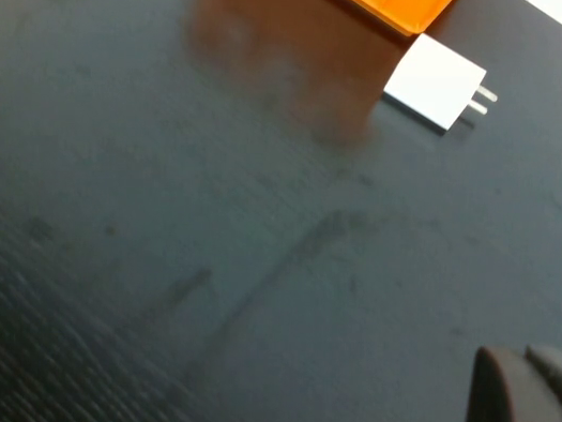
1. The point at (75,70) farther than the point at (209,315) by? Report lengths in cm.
By about 6.5 centimeters.
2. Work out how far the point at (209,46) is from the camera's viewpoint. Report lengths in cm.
It's about 43.4 centimeters away.
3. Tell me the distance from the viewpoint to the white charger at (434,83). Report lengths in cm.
44.3 centimeters or so.
